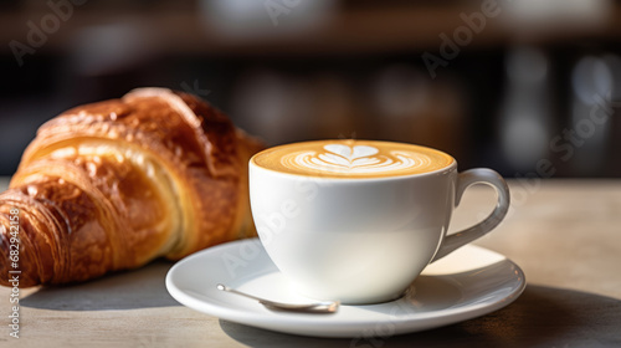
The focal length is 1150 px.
Operator: The white coffee cup: less than 100 cm from camera? Return JSON.
Robot: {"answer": true}
Operator: Is the camera more than 30 cm away from the coffee foam? Return JSON.
Robot: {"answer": true}
Operator: distance from the cup rim at pixel (355, 179) to the coffee foam at pixel (352, 158) (cm)? Return JSON.
Robot: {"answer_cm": 4.1}
Operator: Please tell me the depth of the white saucer as seen from the camera. In cm, please. Return JSON.
Robot: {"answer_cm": 48.8}
Operator: how far between the white saucer at pixel (407, 313) and the white coffee cup at pixel (362, 220)
In cm, please. Return JSON.
Robot: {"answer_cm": 4.5}
